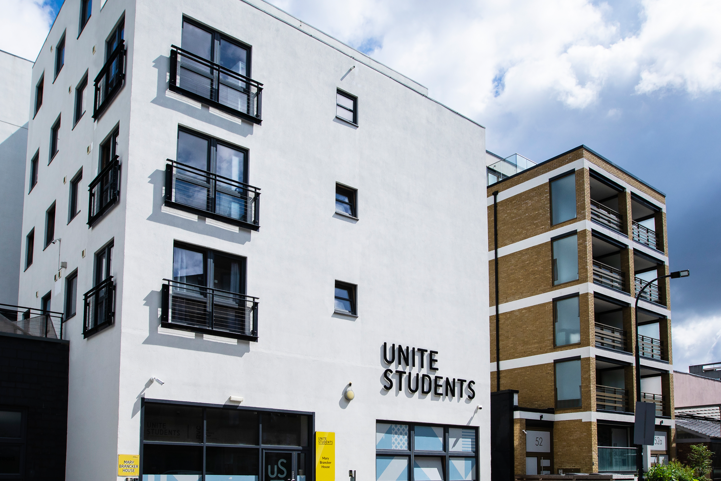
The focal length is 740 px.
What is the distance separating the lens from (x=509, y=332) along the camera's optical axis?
34806 mm

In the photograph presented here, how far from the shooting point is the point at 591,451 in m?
29.2

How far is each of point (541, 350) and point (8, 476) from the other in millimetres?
22679

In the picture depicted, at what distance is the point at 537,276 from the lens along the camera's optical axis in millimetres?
33875

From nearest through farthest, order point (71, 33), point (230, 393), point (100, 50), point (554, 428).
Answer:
point (230, 393), point (100, 50), point (71, 33), point (554, 428)

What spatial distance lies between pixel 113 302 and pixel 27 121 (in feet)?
58.9

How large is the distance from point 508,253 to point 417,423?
16733 mm

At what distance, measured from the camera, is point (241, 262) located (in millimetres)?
17945

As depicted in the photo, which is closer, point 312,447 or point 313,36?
point 312,447

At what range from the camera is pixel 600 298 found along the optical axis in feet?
106

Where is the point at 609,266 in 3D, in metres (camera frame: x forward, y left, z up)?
(34.03, -11.57, -1.19)

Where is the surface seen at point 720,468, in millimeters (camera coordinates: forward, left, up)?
(38119, -18851, -11928)

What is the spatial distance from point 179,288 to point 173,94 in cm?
460

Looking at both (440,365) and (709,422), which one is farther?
(709,422)

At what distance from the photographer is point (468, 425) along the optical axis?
72.5 ft

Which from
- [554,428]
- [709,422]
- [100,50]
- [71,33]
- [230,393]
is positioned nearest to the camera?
[230,393]

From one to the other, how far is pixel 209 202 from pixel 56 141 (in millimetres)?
9306

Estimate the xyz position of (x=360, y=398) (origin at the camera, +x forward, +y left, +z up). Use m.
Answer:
(19.40, -0.01, -4.15)

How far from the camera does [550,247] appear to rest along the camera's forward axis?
33581 mm

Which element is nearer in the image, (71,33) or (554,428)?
(71,33)

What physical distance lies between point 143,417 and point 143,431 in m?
0.29

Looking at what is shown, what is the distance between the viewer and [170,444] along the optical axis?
1569cm

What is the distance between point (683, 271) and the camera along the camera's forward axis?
23.8 metres
